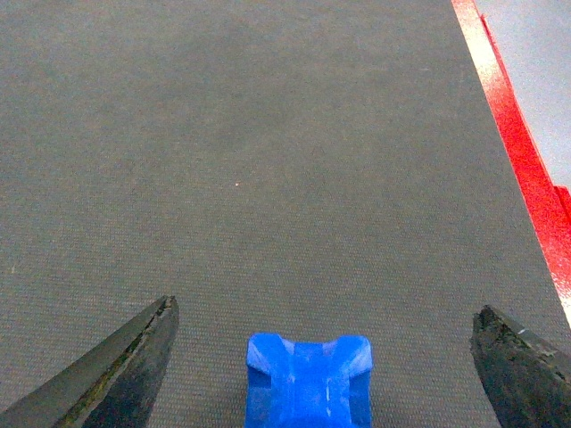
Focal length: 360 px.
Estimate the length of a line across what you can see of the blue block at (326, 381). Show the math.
Physical size: about 4.2 cm
Endpoints: (248, 380), (369, 383)
Size in the image = sqrt((369 - 248)^2 + (383 - 380)^2) = 121 px
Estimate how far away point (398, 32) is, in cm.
40.8
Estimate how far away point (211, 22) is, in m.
0.429
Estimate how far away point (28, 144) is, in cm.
31.2
